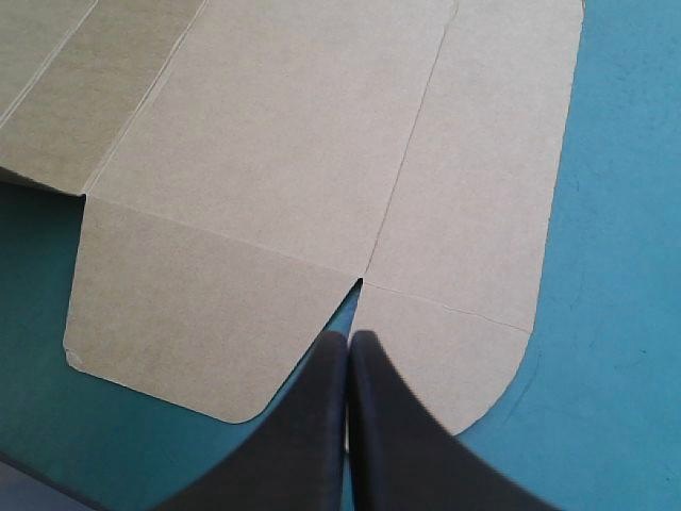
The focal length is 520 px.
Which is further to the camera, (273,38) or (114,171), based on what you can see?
(273,38)

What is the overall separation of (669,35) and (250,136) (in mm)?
326

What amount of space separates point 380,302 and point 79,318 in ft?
0.563

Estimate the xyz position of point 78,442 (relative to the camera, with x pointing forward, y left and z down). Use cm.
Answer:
(27.3, 13.4, 10.9)

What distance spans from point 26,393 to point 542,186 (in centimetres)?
32.6

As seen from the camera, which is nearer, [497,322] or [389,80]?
[497,322]

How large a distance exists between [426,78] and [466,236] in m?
0.130

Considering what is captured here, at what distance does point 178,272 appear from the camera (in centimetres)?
31.4

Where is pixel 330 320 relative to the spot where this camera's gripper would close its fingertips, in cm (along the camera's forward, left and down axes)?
(18.0, 0.7, 2.0)

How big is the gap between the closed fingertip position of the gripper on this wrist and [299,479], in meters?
0.058

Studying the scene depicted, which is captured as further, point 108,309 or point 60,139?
point 60,139

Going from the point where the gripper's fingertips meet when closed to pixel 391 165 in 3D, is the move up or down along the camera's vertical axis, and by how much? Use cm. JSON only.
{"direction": "up", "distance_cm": 7.5}

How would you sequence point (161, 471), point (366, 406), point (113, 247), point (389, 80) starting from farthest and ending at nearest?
point (389, 80) > point (113, 247) > point (161, 471) > point (366, 406)

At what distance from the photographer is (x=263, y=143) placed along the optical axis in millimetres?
357

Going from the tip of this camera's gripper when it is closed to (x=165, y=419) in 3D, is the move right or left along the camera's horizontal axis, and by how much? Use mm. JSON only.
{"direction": "left", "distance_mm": 93}

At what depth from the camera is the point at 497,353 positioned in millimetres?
294

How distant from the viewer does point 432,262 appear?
319mm

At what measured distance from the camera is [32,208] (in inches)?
13.18

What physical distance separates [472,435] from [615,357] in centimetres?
9.3

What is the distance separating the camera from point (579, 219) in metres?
0.333

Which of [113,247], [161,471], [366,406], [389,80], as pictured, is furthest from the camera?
[389,80]

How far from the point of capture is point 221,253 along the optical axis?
320 millimetres

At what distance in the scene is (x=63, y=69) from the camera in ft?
1.257

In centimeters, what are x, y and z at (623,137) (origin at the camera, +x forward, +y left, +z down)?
(36.1, -19.3, -6.3)

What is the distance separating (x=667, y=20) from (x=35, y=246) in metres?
0.479

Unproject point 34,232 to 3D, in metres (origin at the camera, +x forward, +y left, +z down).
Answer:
(0.327, 0.188, 0.001)

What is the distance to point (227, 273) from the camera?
31.4 cm
